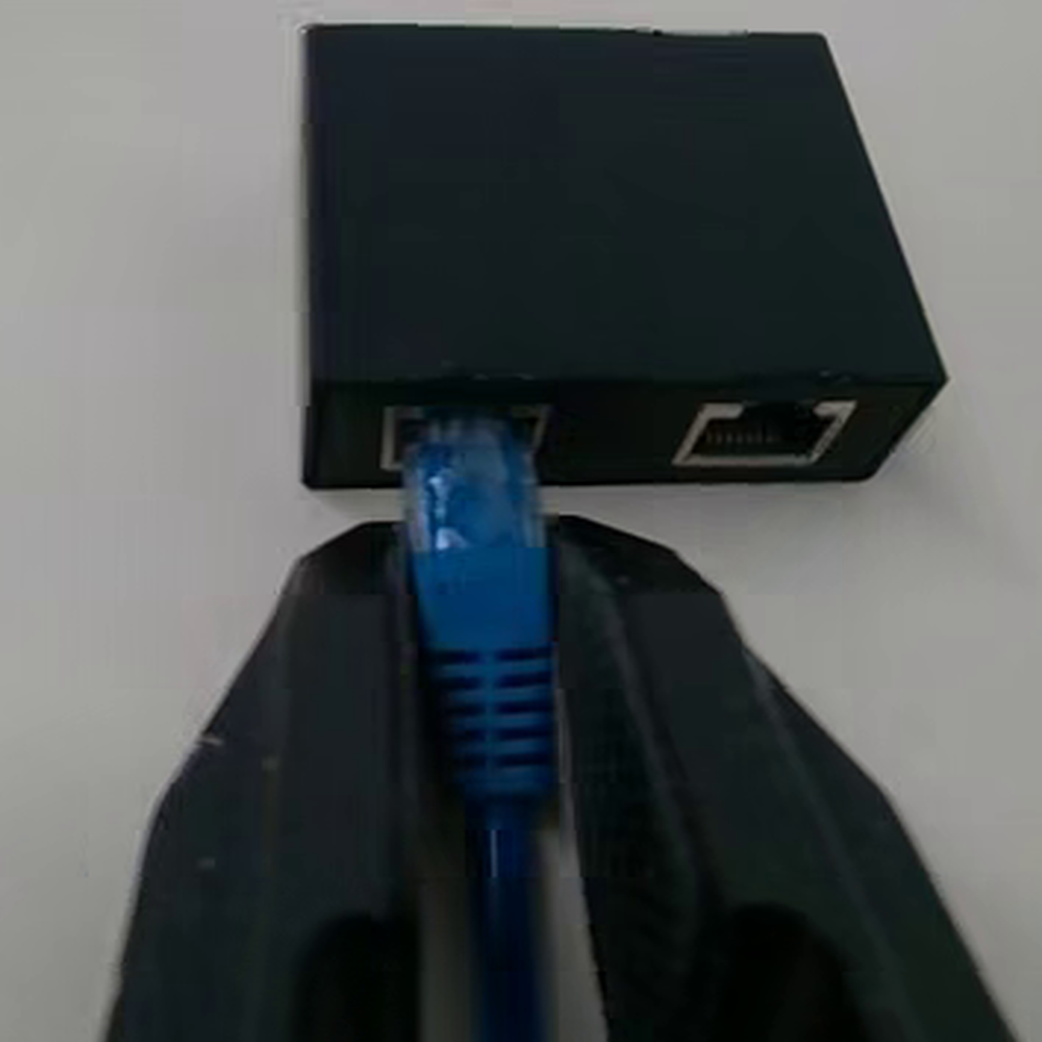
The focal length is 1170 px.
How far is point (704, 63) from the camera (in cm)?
11.9
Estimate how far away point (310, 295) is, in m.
0.10
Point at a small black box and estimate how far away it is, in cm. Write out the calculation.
Pixel: (593, 222)
Opposite edges: (307, 256), (902, 256)
Size in the image = 902 - 307 = 595 px
True size ~ 5.6 cm
Distance = focal length * true size / size in the image = 1170 * 5.6 / 595 = 11.0 cm
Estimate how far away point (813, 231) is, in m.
0.11
